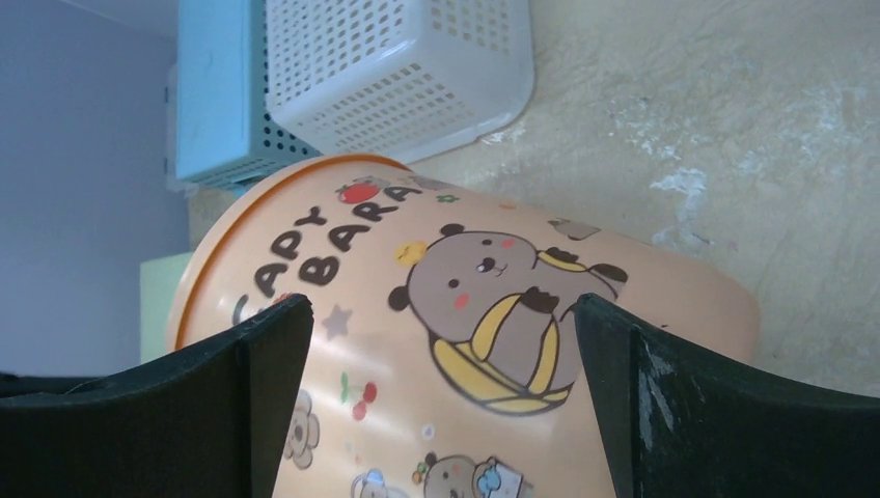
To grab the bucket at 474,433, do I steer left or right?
Right.
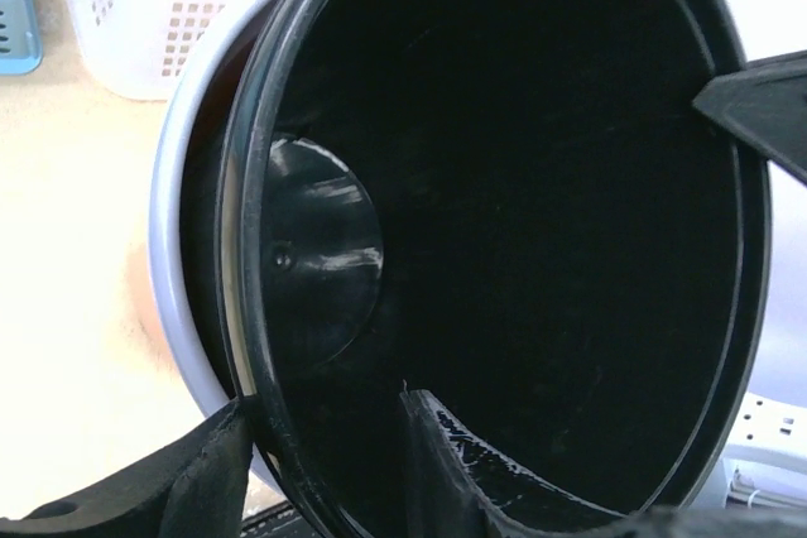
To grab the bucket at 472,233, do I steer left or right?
Right.
